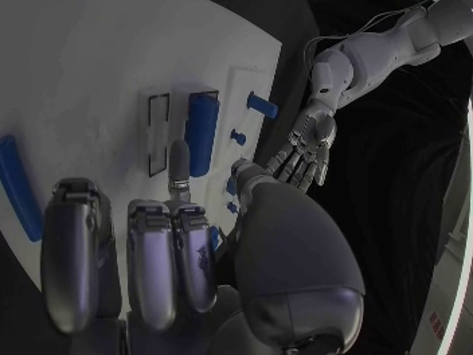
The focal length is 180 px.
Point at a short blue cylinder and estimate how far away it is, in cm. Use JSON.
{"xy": [255, 102], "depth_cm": 25.4}
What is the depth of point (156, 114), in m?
0.147
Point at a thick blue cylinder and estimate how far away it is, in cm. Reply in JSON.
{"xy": [203, 109], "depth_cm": 15.6}
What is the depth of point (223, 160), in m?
0.283
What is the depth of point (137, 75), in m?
0.119
